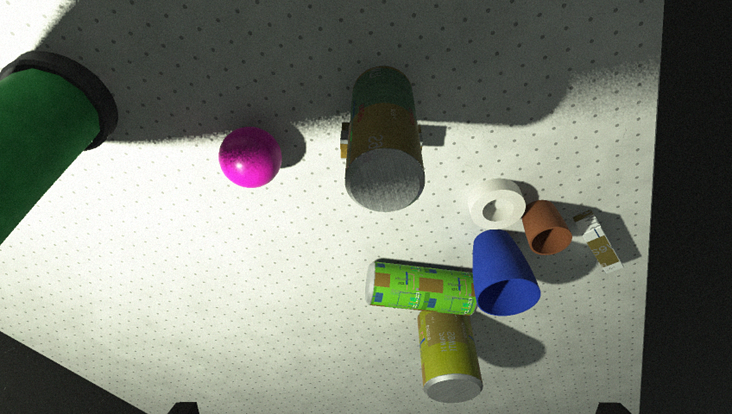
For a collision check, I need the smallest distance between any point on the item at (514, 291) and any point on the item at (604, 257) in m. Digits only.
0.06
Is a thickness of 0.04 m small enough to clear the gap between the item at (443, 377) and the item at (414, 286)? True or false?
False
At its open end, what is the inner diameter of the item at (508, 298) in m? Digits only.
0.06
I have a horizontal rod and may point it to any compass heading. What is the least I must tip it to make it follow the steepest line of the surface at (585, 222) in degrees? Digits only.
90
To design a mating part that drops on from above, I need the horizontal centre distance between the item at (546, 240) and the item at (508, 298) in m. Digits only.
0.06
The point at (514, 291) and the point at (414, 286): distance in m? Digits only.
0.11
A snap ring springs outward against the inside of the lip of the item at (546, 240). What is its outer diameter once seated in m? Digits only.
0.04
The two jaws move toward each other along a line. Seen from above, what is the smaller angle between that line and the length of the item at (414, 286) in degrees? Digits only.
8
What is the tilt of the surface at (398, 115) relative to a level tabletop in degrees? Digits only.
90
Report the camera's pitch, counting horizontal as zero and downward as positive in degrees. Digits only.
48
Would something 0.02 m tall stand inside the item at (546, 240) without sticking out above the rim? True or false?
True
